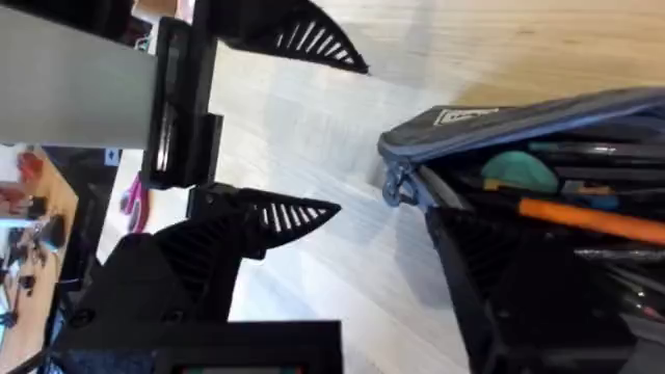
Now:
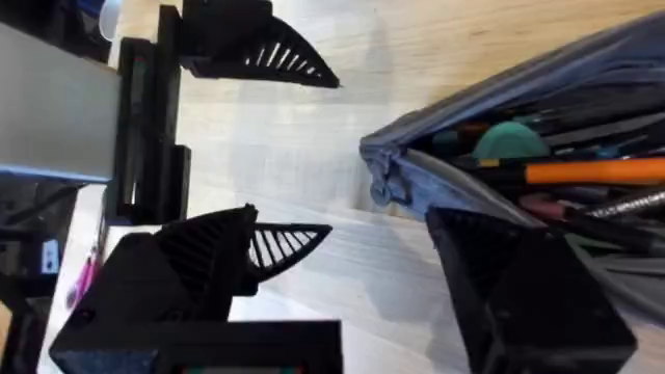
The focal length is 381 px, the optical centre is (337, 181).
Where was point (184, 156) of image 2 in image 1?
[215, 124]
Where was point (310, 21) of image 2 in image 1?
out of view
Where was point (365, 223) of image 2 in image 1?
[378, 201]
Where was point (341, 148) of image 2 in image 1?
[368, 122]
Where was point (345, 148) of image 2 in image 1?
[372, 123]
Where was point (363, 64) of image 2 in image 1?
[403, 41]
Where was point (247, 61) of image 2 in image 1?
[278, 43]
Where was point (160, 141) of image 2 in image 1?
[194, 122]
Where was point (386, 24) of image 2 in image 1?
[434, 1]
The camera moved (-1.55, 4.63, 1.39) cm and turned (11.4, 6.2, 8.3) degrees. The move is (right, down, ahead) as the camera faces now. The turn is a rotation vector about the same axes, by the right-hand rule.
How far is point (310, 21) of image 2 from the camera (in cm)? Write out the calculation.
In image 1: out of view, so can't triangulate
Depth ≈ 39.4 cm
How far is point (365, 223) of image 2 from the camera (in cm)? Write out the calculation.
In image 1: (378, 201)
Lens distortion: small
With the camera's turn undone = (378, 201) rotated by (-11.4, -6.2, -8.3) degrees = (345, 275)
Disparity in y = 275 − 223 = 52 px
Pixels from centre = 275 − 181 = 94 px
Depth = (focal length × move down − pixels from centre × move ahead) / disparity = (381 × 4.63 − 94 × 1.39) / 52 = (1764.03 − 130.66) / 52 = 1633.37 / 52 = 31.4 cm
